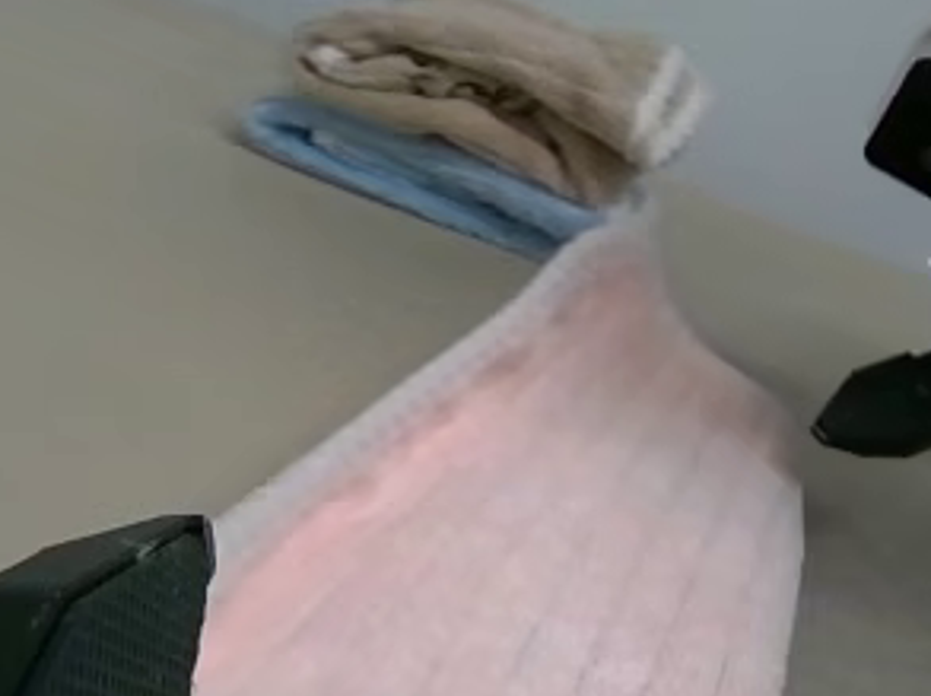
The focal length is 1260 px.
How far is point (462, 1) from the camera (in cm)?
49.3
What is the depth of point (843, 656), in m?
0.288
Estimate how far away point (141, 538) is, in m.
0.092
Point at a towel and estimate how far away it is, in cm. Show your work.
Location: (576, 109)
Edges: (332, 14), (680, 144)
Size in pixels = sqrt((680 - 332)**2 + (144 - 14)**2) = 371 px
Actual size ~ 14.1 cm
Distance = focal length * actual size / size in pixels = 1260 * 14.1 / 371 = 47.9 cm
